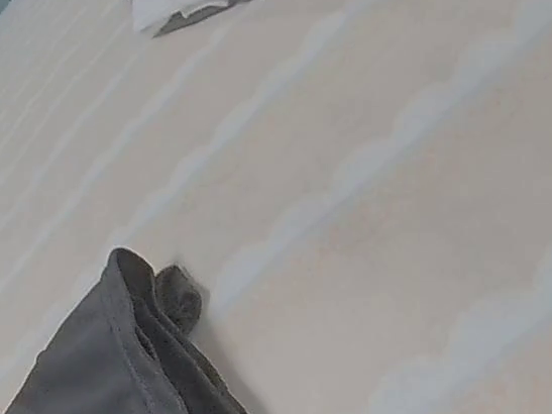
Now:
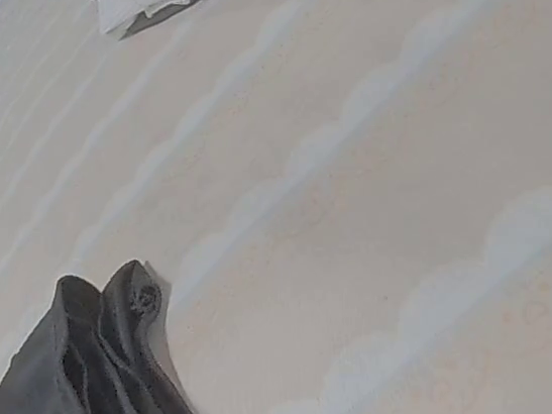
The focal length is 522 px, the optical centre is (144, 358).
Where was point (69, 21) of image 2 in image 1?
[97, 16]
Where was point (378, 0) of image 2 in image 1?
[429, 18]
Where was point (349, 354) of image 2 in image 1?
[397, 374]
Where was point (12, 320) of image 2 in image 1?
[37, 314]
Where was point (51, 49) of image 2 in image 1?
[78, 44]
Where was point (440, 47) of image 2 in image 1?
[493, 72]
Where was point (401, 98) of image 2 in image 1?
[452, 120]
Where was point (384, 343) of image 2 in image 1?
[433, 365]
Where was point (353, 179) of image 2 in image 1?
[403, 198]
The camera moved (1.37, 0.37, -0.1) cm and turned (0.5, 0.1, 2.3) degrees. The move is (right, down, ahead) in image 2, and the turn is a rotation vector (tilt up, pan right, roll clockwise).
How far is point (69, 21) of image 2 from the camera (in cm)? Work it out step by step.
Same point in image 1: (97, 16)
Lens distortion: too large to triangulate
Estimated depth ≈ 45.1 cm
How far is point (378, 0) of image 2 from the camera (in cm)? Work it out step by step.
Same point in image 1: (429, 18)
Lens distortion: too large to triangulate
Estimated depth ≈ 16.2 cm
